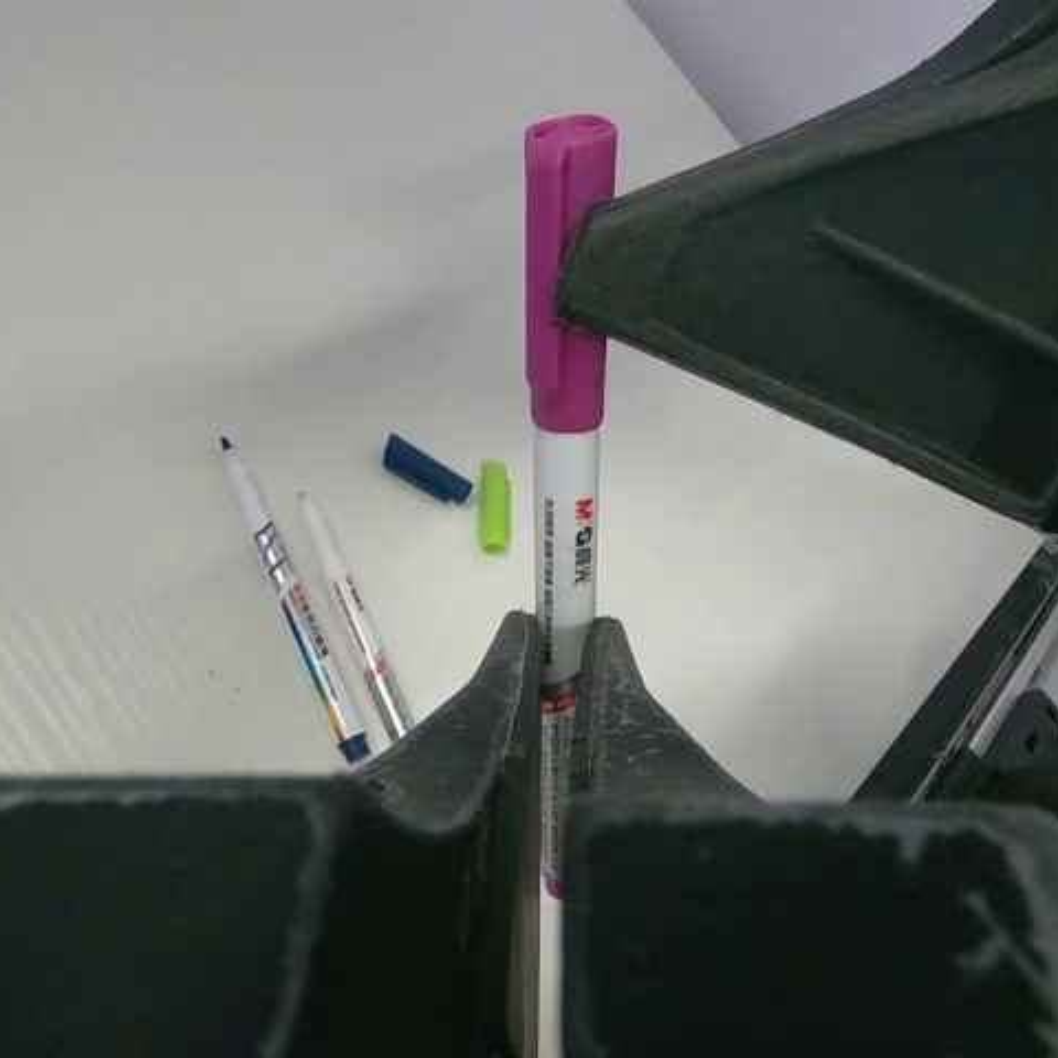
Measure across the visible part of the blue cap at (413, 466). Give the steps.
Actual size ≈ 4.1 cm
Edges: (384, 447), (466, 500)
Apparent size = √((466 − 384)² + (500 − 447)²) = 98 px
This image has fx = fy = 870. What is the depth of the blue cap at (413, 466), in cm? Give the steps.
Depth = focal length × actual size / apparent size = 870 × 4.1 / 98 = 36.4 cm
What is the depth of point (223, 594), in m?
0.31
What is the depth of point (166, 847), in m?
0.03
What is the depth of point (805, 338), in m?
0.12
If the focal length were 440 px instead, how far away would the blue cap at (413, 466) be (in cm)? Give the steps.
Depth = focal length × actual size / apparent size = 440 × 4.1 / 98 = 18.4 cm
